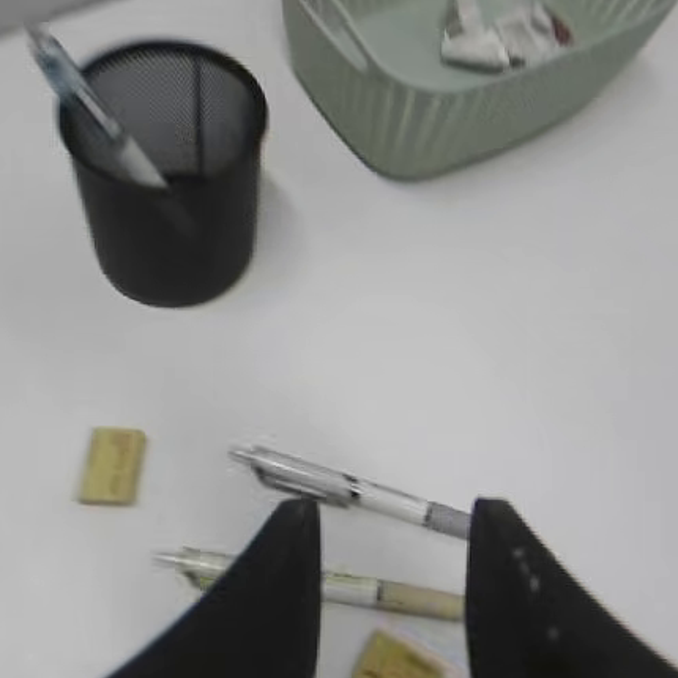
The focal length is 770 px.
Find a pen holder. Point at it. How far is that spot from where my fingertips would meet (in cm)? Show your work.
Where the fingertips would meet: at (394, 576), depth: about 12.0 cm
Pen holder: at (174, 186), depth: about 29.5 cm
Forward = object depth - fingertip depth = 29.5 - 12.0 = 17.5 cm
Right of the fingertips: about -8.0 cm
Down from the fingertips: about -9.6 cm
Straight-line distance = sqrt(forward^2 + right^2 + down^2) = sqrt(17.5^2 + (-8.0)^2 + (-9.6)^2) = 21.5 cm
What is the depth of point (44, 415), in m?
0.345
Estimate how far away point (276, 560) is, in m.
0.095
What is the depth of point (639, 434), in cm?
39.2
